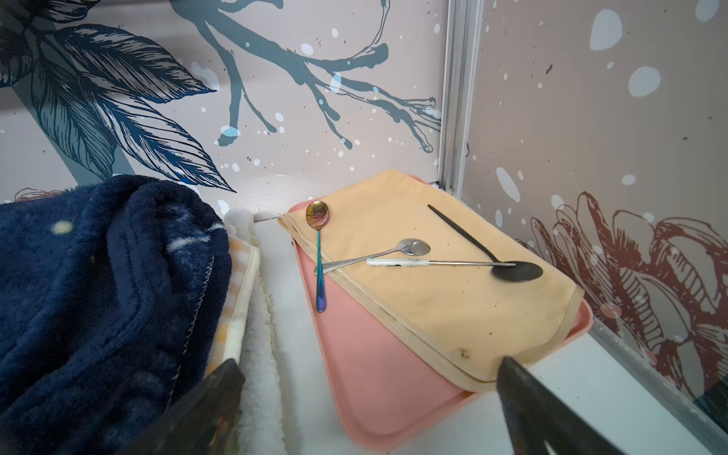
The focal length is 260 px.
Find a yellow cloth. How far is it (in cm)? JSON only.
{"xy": [433, 307], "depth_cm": 28.5}
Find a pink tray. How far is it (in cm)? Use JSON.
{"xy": [374, 374], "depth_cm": 23.5}
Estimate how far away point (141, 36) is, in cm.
36.3
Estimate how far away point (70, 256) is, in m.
0.169
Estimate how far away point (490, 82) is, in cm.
40.7
